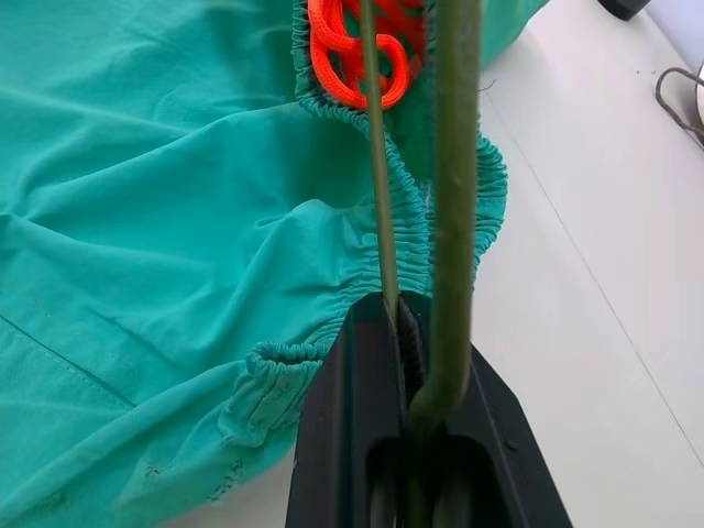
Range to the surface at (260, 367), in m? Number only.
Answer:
0.096
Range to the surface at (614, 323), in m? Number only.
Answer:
0.263
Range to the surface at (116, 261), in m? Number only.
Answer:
0.140
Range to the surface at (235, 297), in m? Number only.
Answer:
0.128
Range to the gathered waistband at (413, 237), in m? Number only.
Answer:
0.109
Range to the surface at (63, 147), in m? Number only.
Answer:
0.156
